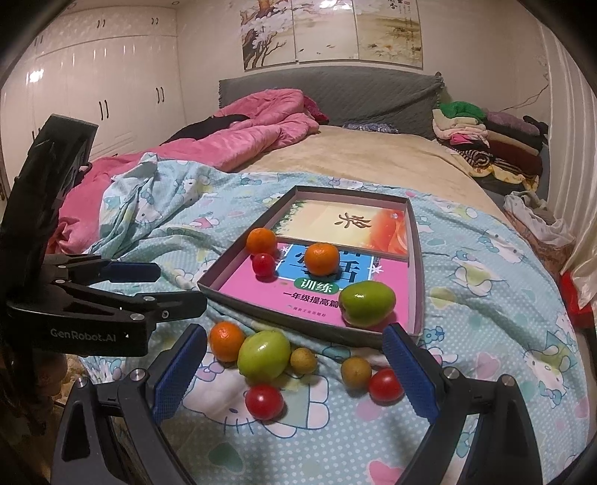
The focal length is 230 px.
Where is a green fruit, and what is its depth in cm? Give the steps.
Location: (365, 302)
Opposite edges: (362, 281), (374, 325)
Size in pixels = sqrt((374 - 362)^2 + (325 - 281)^2) = 46 px
Actual size: about 4.1 cm
Distance = focal length * actual size / size in pixels = 230 * 4.1 / 46 = 20.5 cm
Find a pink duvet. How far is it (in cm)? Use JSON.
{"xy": [228, 143], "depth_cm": 67.5}
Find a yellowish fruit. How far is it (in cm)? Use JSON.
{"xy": [303, 361], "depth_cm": 17.8}
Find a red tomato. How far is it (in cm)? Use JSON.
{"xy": [264, 401], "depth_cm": 15.3}
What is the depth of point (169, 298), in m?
0.12
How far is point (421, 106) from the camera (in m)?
1.37
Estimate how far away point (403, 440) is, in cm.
12.0
